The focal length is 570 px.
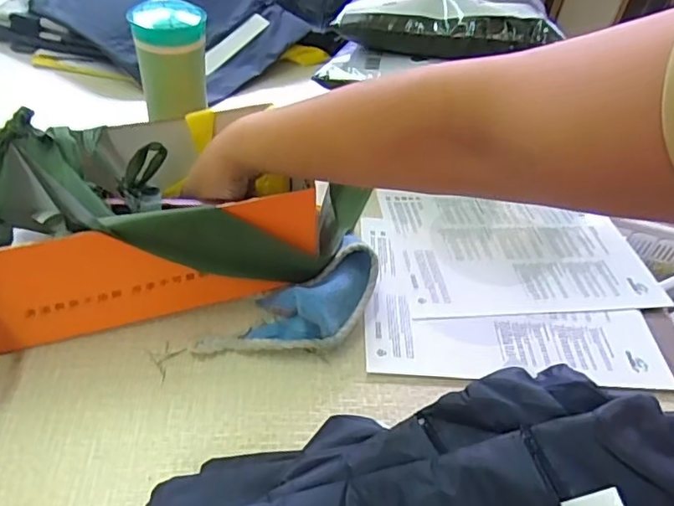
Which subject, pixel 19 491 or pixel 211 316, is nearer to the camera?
pixel 19 491

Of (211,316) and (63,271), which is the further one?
(211,316)

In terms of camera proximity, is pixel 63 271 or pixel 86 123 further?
pixel 86 123

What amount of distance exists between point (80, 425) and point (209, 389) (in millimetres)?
101

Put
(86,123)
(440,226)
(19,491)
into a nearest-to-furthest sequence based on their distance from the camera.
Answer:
1. (19,491)
2. (440,226)
3. (86,123)

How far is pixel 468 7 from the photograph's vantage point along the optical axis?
28.19 inches

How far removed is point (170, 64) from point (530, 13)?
450mm

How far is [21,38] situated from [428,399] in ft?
2.66

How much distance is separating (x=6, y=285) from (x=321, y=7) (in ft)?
2.45

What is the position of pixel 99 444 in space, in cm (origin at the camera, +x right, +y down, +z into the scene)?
(-18.3, 14.7, 43.4)

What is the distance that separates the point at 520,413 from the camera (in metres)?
0.37

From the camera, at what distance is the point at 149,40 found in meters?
0.56

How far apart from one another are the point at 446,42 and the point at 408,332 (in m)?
0.40

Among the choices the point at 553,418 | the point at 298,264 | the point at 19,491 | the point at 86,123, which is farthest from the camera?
the point at 86,123

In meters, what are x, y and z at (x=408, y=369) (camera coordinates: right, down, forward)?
(0.064, 0.104, 0.506)

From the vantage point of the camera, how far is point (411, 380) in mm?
499

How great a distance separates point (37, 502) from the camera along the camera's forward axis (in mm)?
400

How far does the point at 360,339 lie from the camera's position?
0.53 m

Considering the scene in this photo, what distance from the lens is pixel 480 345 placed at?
53.6cm

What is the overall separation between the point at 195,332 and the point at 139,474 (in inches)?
5.28

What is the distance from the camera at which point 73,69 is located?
0.83m

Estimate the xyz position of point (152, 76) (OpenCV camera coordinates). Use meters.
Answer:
(-0.197, -0.189, 0.606)

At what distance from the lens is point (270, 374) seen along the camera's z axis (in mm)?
490
